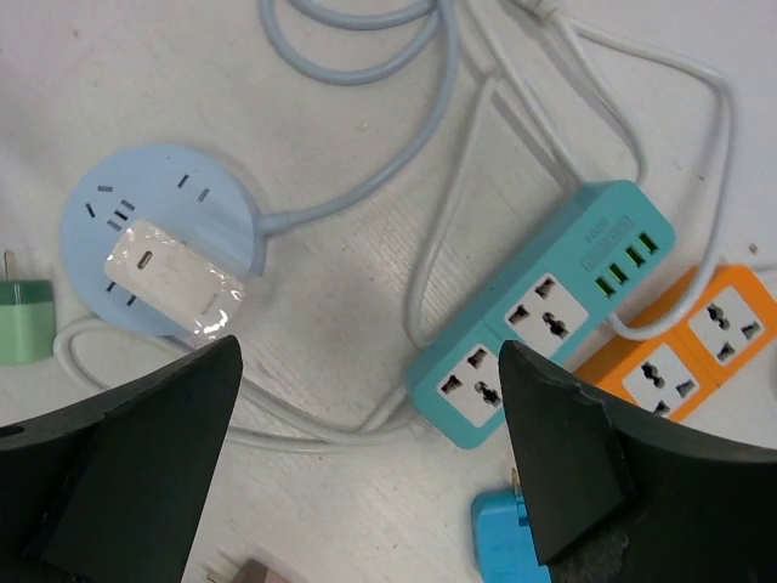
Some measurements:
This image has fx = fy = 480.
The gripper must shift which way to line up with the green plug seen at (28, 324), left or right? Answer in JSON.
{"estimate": "left"}
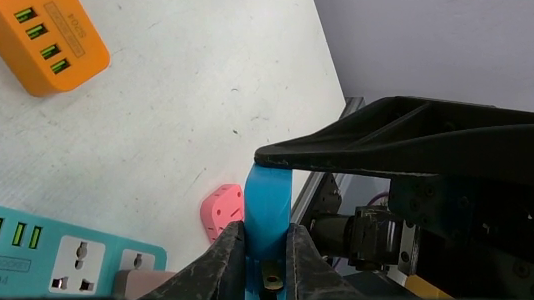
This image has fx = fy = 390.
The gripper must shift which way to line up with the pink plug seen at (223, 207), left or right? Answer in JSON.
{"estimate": "left"}
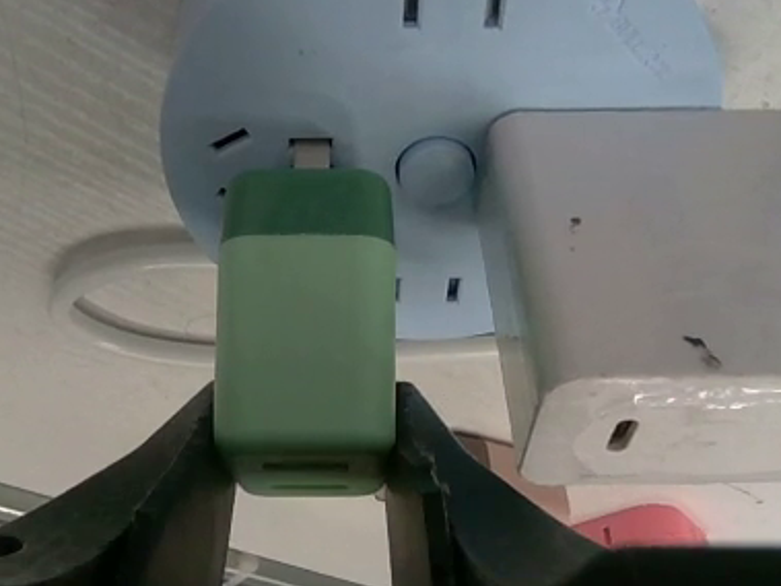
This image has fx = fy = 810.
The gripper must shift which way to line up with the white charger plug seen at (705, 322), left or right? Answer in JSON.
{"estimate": "right"}
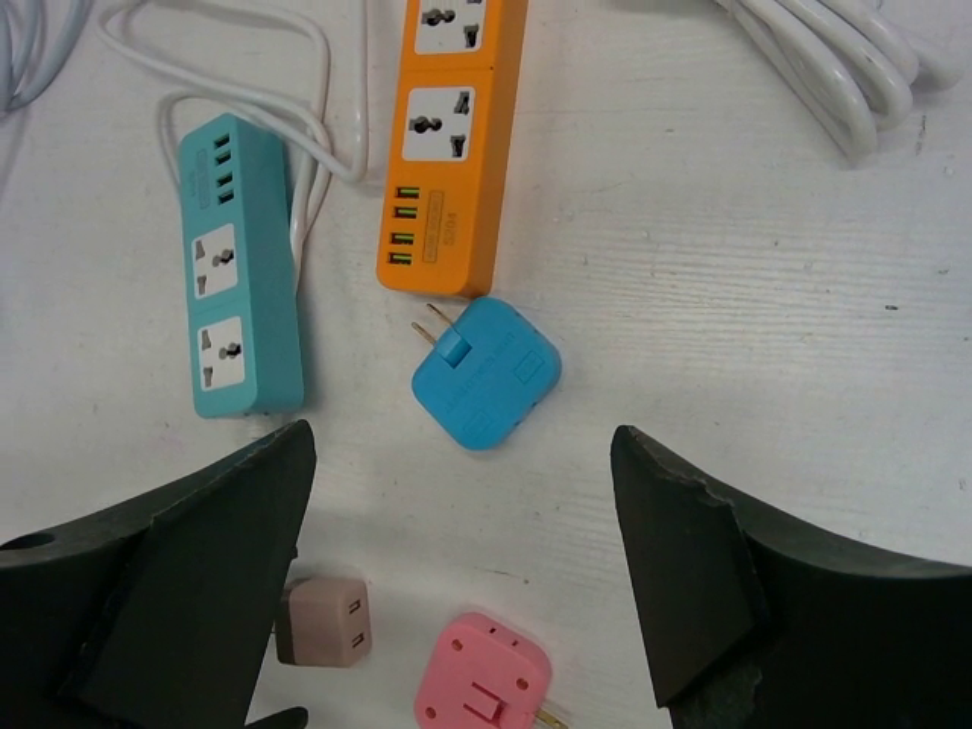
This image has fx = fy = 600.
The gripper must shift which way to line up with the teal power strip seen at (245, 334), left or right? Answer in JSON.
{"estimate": "left"}
